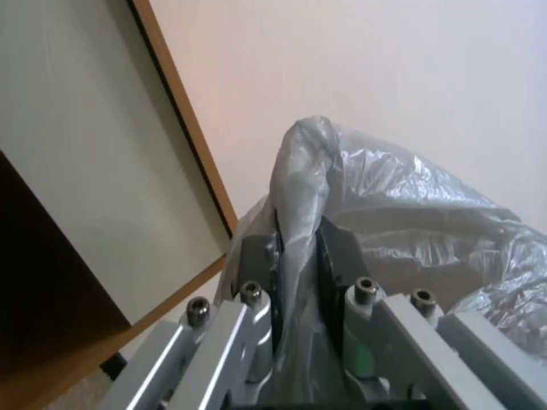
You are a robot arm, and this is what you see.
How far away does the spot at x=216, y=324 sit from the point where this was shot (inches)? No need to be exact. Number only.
3
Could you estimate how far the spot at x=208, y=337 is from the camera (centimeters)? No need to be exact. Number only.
8
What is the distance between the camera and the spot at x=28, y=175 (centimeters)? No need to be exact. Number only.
20
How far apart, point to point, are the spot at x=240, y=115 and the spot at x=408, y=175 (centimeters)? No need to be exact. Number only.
31
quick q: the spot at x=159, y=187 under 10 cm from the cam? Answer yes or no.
no
